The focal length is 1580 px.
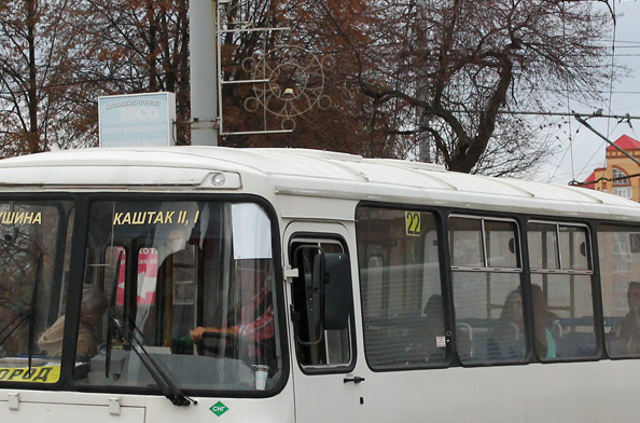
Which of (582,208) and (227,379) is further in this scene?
(582,208)

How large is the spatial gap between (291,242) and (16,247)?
152 cm

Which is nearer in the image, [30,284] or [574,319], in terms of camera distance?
[30,284]

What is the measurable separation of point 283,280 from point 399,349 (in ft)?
4.29

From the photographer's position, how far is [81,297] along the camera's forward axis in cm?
831

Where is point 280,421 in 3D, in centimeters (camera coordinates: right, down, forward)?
(-20, 107, 801)

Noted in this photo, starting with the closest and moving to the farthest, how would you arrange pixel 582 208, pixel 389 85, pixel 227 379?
pixel 227 379 < pixel 582 208 < pixel 389 85

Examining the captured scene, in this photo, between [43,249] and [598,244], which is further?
[598,244]

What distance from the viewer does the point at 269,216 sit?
832cm

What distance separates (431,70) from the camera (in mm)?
34242

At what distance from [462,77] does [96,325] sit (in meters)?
27.3

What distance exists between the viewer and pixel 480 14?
34.7 m

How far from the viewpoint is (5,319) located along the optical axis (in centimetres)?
848

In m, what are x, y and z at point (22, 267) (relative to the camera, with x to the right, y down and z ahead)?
(-1.62, 0.30, 8.51)

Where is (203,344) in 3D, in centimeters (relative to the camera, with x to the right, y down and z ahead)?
(-60, 69, 813)

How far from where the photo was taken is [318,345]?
333 inches

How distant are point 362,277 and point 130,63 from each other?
21446 millimetres

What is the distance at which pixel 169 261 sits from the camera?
8.25 m

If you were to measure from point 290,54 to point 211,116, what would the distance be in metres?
8.44

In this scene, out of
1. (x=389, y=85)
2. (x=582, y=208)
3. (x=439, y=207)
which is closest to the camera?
(x=439, y=207)

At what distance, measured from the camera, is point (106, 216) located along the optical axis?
27.6 ft

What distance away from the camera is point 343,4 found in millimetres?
29750

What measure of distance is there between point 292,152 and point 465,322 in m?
1.59
